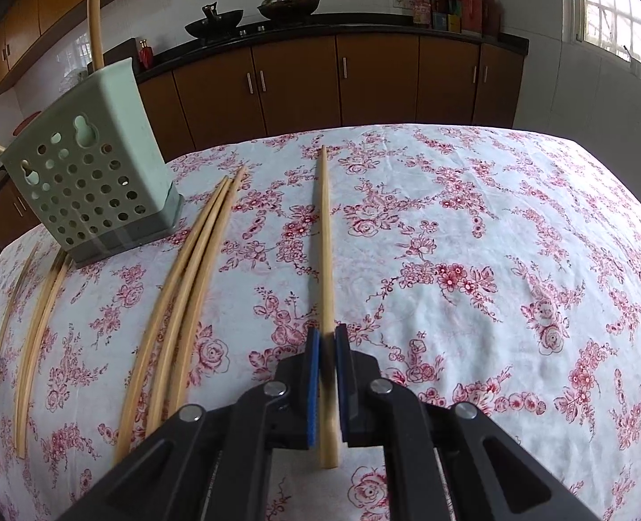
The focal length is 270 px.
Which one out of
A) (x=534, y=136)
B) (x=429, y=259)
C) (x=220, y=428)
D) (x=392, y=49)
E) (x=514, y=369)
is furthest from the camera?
(x=392, y=49)

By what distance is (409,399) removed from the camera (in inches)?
2.59

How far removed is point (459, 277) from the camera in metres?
0.145

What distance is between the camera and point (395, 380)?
0.368 ft

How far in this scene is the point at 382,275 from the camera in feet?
0.498

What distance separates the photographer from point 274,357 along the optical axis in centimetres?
12.5

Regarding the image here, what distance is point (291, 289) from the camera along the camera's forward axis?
0.495 feet

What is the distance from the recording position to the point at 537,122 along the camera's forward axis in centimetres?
107.3

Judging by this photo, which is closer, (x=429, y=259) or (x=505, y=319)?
(x=505, y=319)

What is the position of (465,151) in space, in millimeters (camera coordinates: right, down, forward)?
(159, -122, 255)

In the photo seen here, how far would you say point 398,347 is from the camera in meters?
0.122

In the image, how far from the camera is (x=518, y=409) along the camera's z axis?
0.292 ft

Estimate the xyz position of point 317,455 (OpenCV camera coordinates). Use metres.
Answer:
(-0.002, 0.080, 0.092)

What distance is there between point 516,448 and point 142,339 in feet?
0.591

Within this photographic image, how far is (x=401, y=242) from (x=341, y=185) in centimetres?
7.7

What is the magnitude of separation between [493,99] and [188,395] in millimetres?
1814

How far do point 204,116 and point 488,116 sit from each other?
5.184 feet

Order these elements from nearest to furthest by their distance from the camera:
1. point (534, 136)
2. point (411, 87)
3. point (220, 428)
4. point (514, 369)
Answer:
point (220, 428) < point (514, 369) < point (534, 136) < point (411, 87)

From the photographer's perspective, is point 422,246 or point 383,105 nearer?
point 422,246

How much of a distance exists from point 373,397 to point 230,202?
187 mm

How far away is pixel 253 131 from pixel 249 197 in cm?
117.9

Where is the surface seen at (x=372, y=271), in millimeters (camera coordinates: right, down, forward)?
(29, 6, 154)

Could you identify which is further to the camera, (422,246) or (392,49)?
(392,49)
